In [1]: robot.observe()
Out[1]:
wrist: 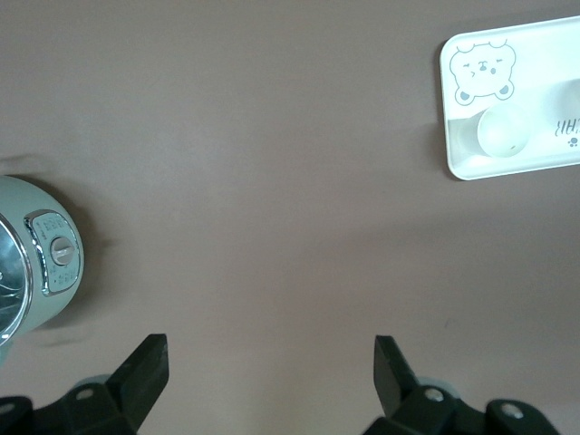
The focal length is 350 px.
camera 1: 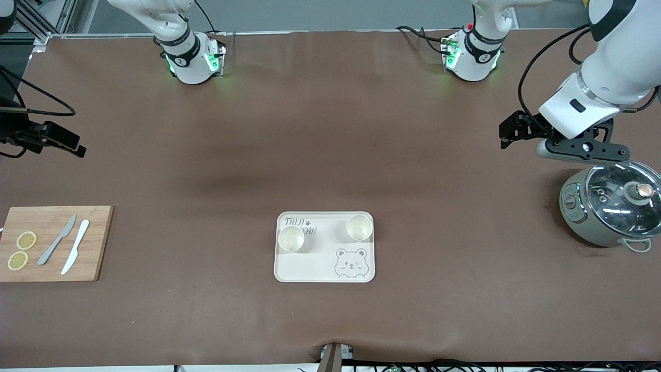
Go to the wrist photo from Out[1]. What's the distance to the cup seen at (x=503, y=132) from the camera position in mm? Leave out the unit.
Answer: 541
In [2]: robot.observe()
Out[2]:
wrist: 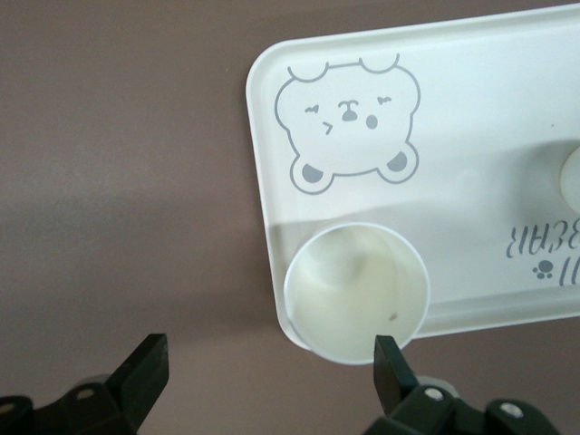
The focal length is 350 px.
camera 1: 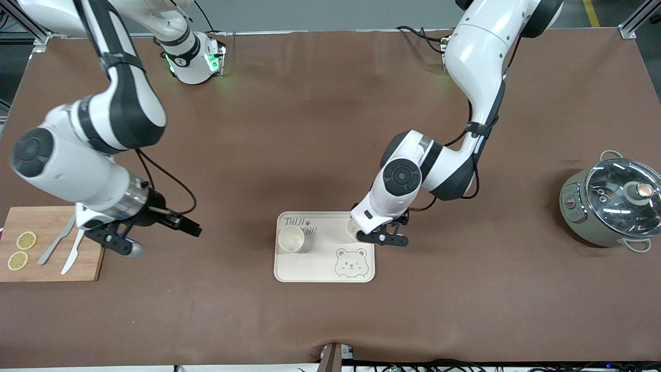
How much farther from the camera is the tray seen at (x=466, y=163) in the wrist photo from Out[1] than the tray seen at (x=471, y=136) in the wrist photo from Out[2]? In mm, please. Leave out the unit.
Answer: 310
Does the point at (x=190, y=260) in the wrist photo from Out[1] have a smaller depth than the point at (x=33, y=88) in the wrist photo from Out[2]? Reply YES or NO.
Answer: NO.
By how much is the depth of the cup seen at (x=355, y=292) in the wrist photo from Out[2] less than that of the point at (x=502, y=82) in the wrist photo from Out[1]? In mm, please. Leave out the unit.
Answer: 278
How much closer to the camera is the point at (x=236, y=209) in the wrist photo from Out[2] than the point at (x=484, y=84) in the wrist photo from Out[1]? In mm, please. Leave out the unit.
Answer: 285
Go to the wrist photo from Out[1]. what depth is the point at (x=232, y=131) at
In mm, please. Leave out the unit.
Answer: 556
